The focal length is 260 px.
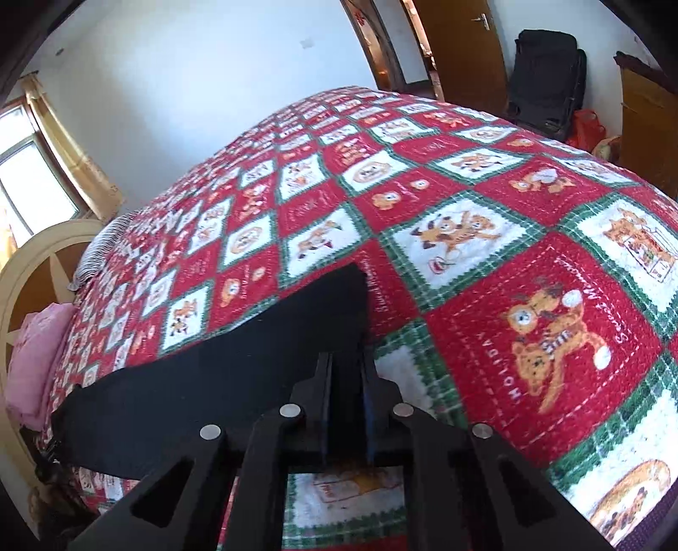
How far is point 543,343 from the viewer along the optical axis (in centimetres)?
8.0

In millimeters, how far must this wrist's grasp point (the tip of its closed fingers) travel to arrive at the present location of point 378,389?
44

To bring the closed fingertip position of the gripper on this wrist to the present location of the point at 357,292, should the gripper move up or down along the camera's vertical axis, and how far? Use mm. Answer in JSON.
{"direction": "up", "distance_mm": 36}

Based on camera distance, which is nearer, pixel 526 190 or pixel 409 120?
pixel 526 190

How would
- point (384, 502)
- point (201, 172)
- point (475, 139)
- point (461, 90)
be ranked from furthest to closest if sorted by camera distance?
point (461, 90) > point (201, 172) > point (475, 139) > point (384, 502)

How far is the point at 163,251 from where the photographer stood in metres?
0.475

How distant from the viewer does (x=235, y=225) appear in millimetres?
386

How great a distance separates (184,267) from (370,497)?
41.1 cm

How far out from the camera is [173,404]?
0.560 feet

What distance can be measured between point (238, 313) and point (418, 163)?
0.856 feet

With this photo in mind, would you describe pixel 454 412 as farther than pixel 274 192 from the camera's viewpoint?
No

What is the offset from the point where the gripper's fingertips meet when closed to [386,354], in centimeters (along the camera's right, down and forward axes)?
(2.1, -0.5, -0.4)

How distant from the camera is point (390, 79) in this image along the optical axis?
284.8cm

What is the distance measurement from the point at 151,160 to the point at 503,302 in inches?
106.69

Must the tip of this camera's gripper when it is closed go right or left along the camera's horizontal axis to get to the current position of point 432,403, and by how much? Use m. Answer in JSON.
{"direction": "right", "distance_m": 0.035}

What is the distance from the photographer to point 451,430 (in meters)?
0.065

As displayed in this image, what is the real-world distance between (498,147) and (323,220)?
0.228 m

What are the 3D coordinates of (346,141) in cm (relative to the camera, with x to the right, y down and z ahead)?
(0.8, -28.5, 43.5)

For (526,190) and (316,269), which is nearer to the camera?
(526,190)

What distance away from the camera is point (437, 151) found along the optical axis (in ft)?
0.923

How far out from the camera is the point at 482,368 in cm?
9.1

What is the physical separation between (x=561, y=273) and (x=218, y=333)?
0.269 m

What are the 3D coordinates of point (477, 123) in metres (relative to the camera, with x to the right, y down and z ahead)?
(0.228, -0.283, 0.326)

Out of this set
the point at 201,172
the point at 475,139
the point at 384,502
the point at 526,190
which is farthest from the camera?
the point at 201,172

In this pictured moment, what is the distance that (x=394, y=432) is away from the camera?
69 mm

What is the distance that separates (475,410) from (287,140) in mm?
713

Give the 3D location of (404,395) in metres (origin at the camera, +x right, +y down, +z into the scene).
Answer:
(0.027, 0.044, 0.103)
